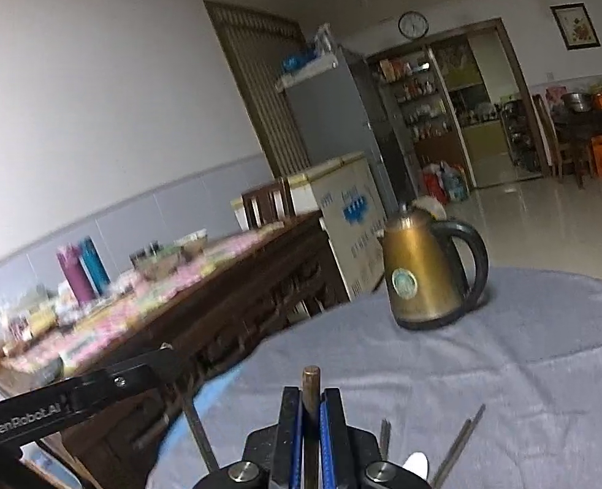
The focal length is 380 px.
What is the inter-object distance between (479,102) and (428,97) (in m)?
0.700

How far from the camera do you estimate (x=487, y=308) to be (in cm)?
66.1

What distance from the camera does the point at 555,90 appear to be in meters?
3.445

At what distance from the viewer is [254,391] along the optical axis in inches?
26.61

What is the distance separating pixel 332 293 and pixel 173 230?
3.752 feet

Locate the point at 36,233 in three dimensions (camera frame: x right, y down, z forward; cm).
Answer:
(-114.8, -9.3, 135.3)

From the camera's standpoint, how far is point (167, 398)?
0.662 m

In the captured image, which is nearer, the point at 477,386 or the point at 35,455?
the point at 477,386

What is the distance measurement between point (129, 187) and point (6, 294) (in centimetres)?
85.3

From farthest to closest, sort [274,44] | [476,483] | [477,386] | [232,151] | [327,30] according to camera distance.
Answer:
[274,44] > [327,30] > [232,151] > [477,386] > [476,483]

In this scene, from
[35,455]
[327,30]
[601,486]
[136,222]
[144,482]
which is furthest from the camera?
[327,30]

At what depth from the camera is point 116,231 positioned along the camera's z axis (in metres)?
1.703

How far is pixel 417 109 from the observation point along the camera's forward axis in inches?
179.91

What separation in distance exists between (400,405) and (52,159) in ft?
5.772

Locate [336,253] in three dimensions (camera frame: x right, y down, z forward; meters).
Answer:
(0.197, 0.053, 2.113)

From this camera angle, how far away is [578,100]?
2.872 m

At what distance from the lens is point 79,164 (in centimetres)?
158.8

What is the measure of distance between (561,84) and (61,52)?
15.913ft

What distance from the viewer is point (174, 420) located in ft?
2.162

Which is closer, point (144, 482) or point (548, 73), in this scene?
point (144, 482)

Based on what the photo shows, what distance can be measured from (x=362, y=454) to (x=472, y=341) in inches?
22.53

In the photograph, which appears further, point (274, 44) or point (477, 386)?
point (274, 44)

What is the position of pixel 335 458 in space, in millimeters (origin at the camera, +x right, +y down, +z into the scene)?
(8, 52, 81)
